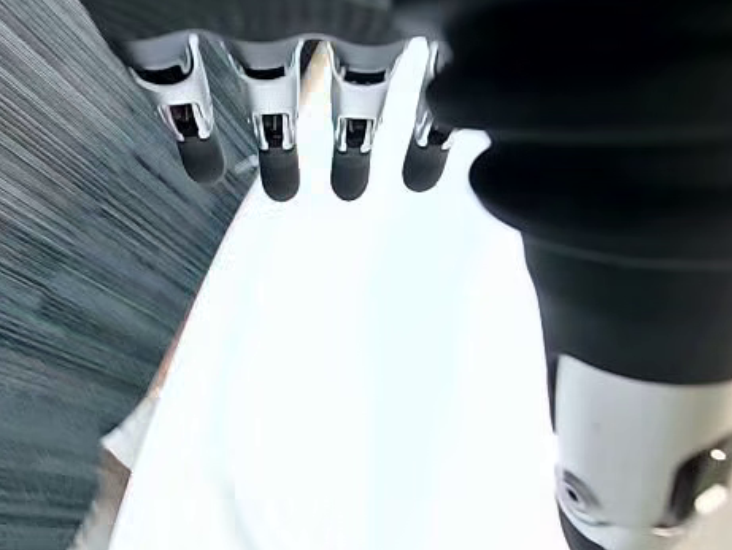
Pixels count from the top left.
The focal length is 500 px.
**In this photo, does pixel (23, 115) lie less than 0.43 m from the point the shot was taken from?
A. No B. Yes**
A.

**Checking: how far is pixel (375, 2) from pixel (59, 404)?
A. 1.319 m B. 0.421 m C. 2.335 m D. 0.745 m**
D.

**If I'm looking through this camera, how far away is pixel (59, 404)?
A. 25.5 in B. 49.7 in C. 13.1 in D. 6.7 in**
A.

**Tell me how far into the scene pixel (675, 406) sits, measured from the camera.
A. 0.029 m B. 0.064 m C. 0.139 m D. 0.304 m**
B.

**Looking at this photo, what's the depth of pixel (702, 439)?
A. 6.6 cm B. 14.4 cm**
A.

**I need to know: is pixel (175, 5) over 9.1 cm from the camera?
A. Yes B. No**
B.

